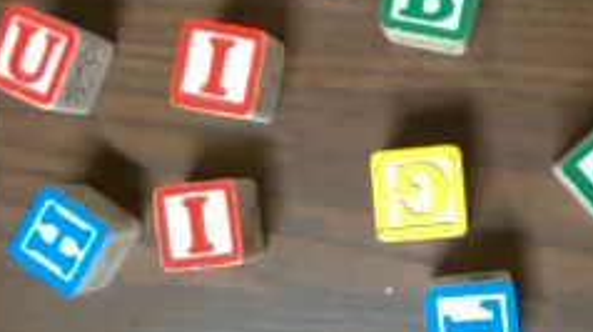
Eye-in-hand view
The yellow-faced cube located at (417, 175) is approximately 1.2 inches in width.
